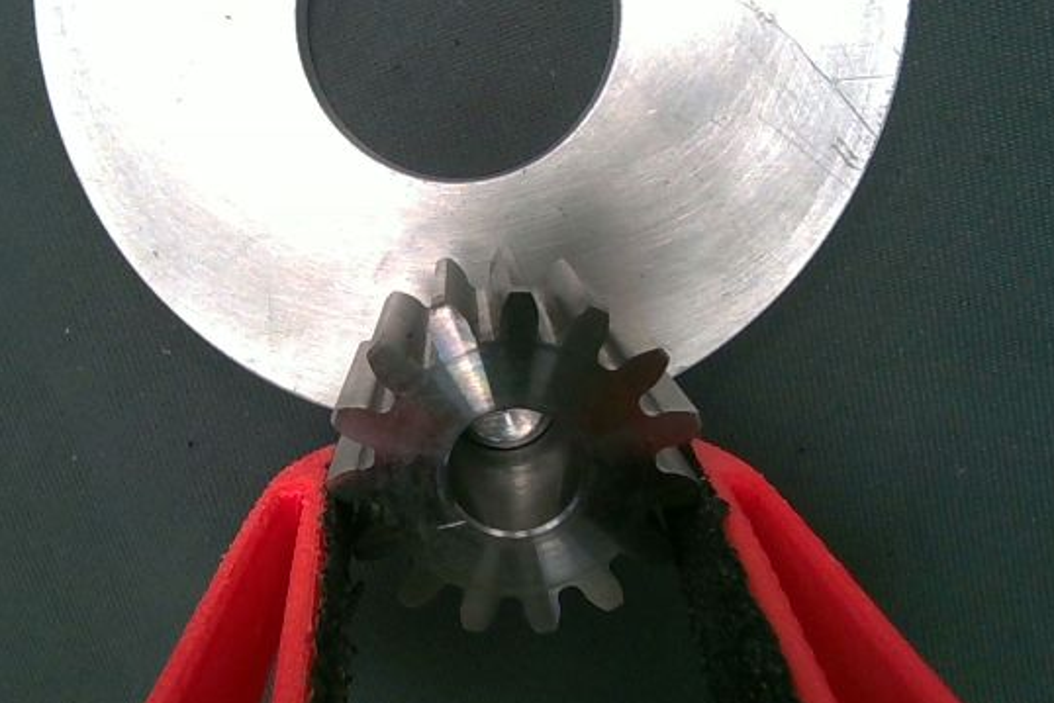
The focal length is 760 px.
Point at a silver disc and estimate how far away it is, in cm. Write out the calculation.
Position in the image: (714, 161)
Opposite edges: (53, 106), (886, 106)
Size in pixels = 886 - 53 = 833 px
Physical size ≈ 13.4 cm
Depth = focal length × physical size / size in pixels = 760 × 13.4 / 833 = 12.2 cm
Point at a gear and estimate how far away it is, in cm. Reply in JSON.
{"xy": [482, 474], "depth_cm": 9.0}
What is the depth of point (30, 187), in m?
0.133
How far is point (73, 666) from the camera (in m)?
0.152
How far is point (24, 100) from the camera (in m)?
0.129
